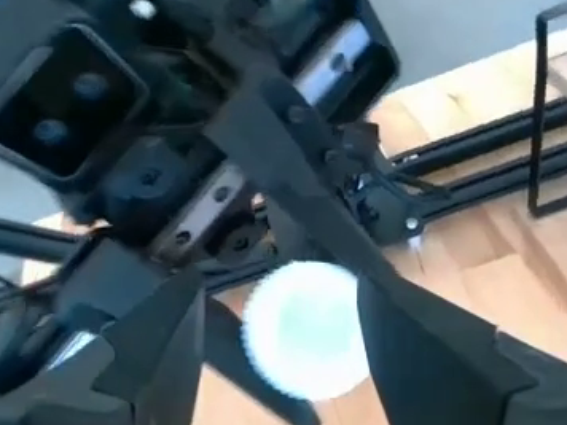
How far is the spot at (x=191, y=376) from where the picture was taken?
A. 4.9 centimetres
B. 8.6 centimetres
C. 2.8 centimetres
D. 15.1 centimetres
B

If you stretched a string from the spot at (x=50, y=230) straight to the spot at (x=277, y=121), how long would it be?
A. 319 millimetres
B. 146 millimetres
A

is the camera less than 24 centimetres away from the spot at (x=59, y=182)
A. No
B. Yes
B

